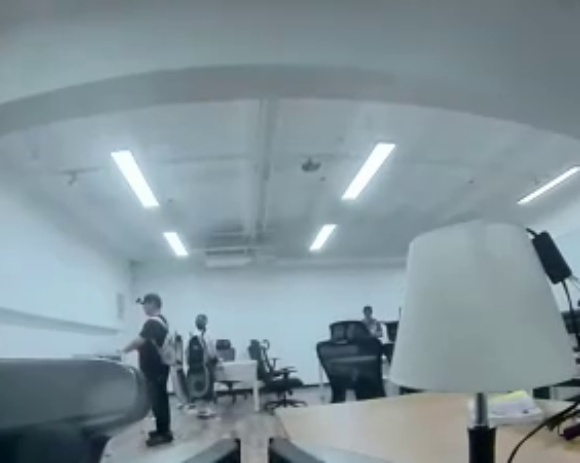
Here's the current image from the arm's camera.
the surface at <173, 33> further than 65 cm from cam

yes

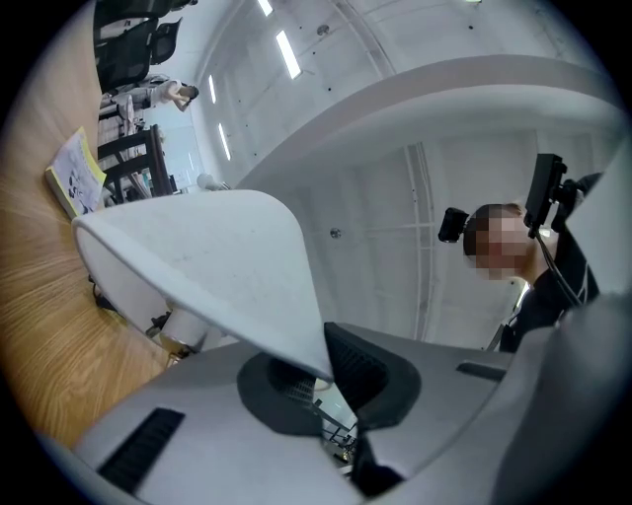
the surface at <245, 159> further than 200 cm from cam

yes

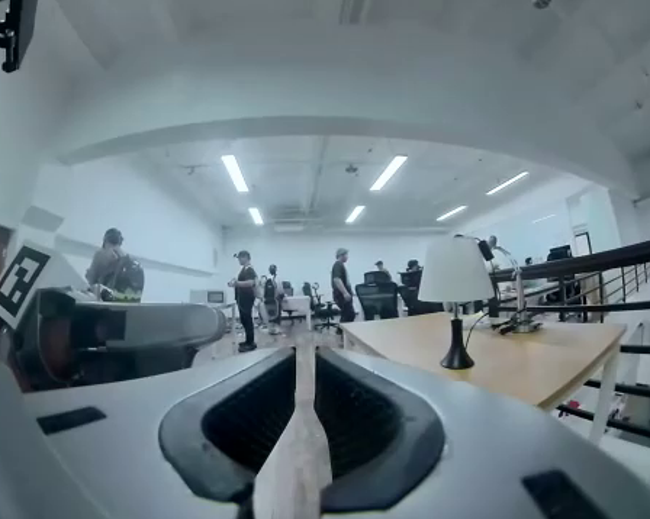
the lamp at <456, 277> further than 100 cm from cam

no

